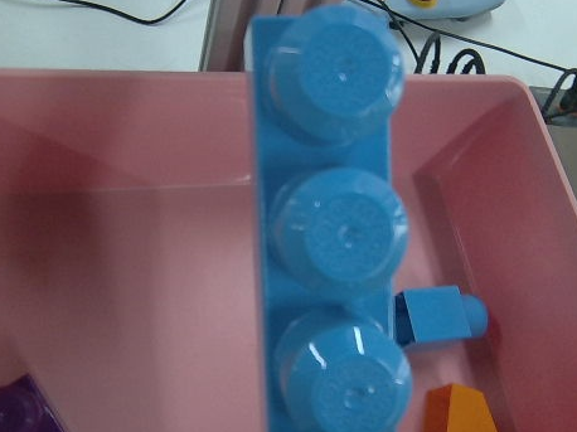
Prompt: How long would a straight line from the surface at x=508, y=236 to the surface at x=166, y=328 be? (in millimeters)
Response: Roughly 211 mm in a straight line.

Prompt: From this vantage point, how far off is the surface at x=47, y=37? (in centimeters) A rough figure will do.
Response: Its depth is about 52 cm.

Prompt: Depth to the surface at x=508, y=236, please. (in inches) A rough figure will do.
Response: It's about 14 in away.

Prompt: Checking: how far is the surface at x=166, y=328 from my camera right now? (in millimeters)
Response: 329 mm or so.

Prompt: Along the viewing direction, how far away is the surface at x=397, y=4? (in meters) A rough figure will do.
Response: Its depth is about 0.61 m.

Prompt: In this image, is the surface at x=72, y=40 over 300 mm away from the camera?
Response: yes

